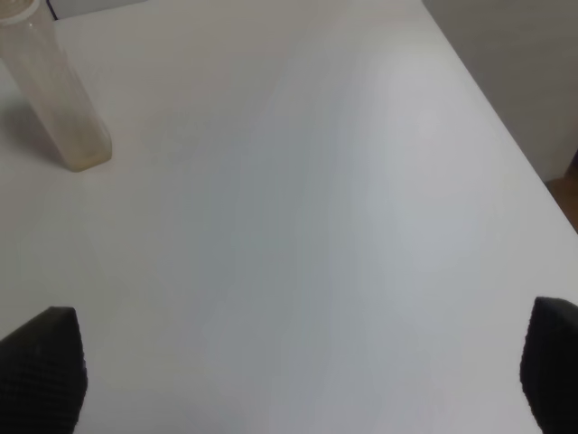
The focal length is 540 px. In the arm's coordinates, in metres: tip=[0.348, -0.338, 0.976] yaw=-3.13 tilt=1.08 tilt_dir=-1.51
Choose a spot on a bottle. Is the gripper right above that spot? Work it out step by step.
Bottle: pixel (34, 59)
Where the gripper would land: below the picture
Error right in the picture ≈ -0.199 m
Error up in the picture ≈ 0.296 m
Picture right, in the arm's axes = (cos(yaw), sin(yaw)) = (cos(-3.13), sin(-3.13)) = (-1.000, -0.012)
Picture up, in the arm's axes = (-sin(yaw), cos(yaw)) = (0.012, -1.000)
Move = error right × picture right + error up × picture up = -0.199 × (-1.000, -0.012) + 0.296 × (0.012, -1.000) = (0.203, -0.294) m
Goal = tip + move = (0.348, -0.338) + (0.203, -0.294) = (0.551, -0.632) m
Length of the move = √(0.203² + (-0.294)²) = 0.357 m
Lined up (within 0.02 m)? 0.357 ≥ 0.02, so no
